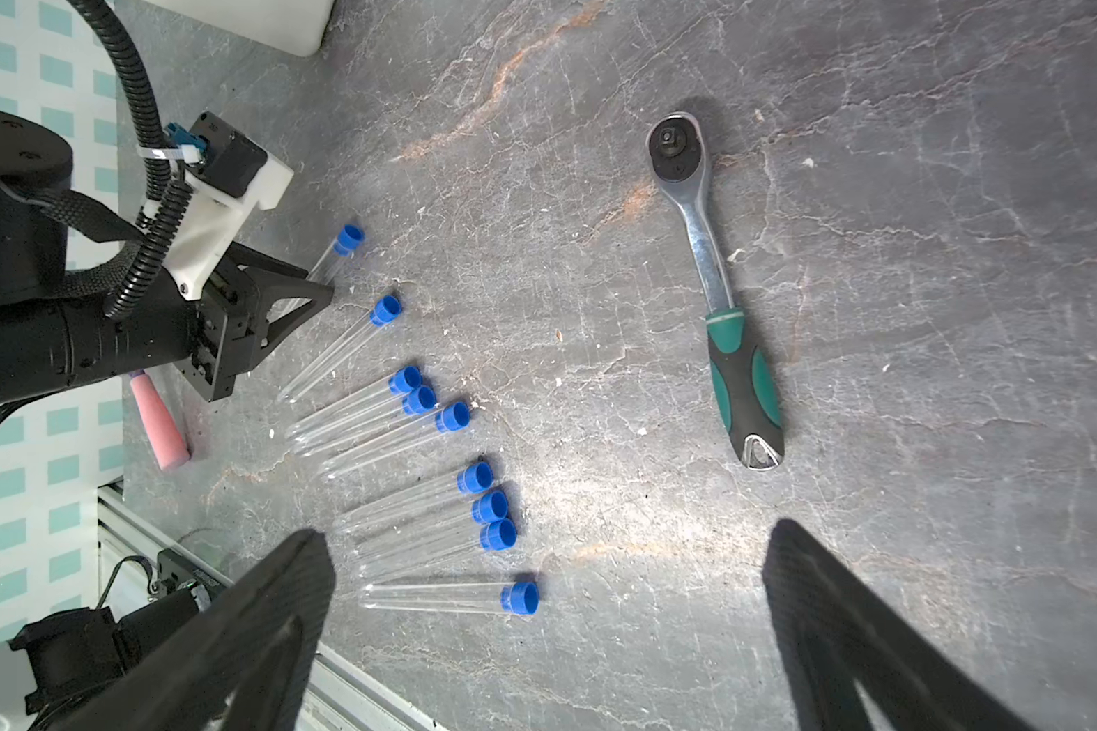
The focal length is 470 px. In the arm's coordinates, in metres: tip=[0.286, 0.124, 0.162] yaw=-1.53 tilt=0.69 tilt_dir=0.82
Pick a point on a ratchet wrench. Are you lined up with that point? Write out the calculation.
Ratchet wrench: at (679, 154)
Where the gripper would land if lowered straight down: (703, 417)
Offset right in the image ≈ -0.006 m
Offset up in the image ≈ 0.115 m
Image right, in the arm's axes = (cos(yaw), sin(yaw)) = (cos(-1.53), sin(-1.53)) = (0.041, -0.999)
Image up, in the arm's axes = (-sin(yaw), cos(yaw)) = (0.999, 0.041)
Move = offset right × image right + offset up × image up = -0.006 × (0.041, -0.999) + 0.115 × (0.999, 0.041) = (0.115, 0.011) m
Goal = tip + move = (0.286, 0.124) + (0.115, 0.011) = (0.401, 0.135) m
Distance to move = √(0.115² + 0.011²) = 0.116 m
Lined up (within 0.02 m)? 0.116 ≥ 0.02, so no
